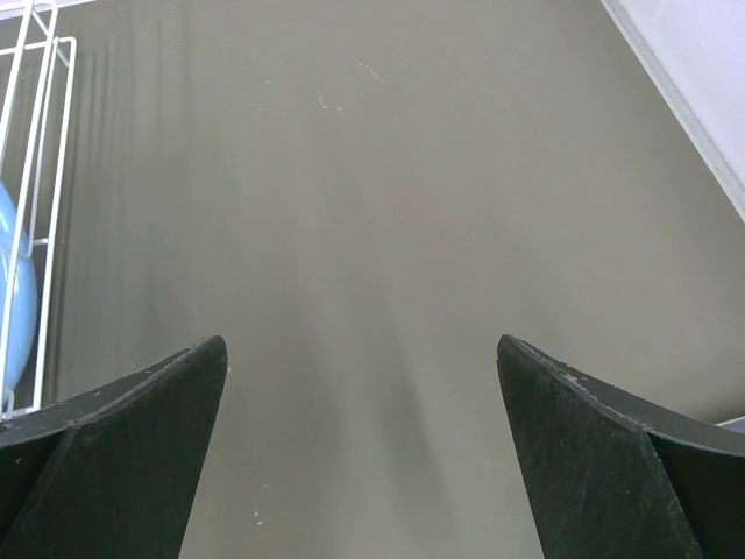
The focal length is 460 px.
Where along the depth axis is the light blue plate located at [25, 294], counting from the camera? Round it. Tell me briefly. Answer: Around 28 centimeters.
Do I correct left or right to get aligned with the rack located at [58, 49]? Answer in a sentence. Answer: I'd say left.
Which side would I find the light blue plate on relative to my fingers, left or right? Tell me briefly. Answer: Left, judging by the image.
